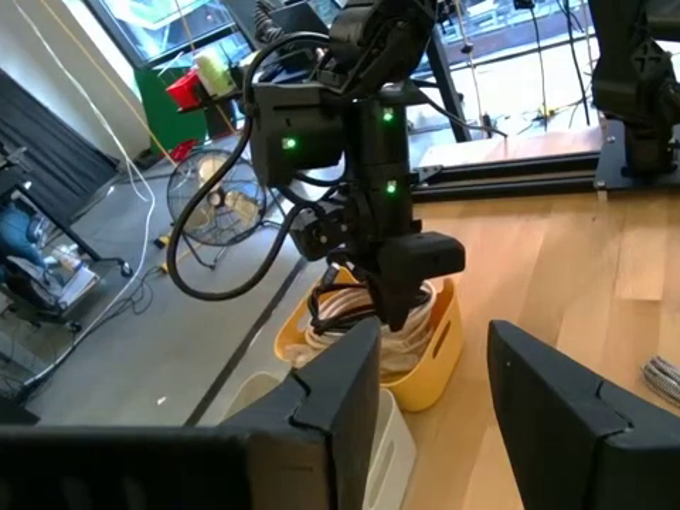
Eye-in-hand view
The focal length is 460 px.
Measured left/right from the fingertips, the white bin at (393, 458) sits 0.8 cm left.
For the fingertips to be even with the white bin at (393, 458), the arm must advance 22.9 cm.
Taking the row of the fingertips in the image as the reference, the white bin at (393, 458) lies below it.
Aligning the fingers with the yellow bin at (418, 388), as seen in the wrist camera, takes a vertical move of 22.1 cm down.
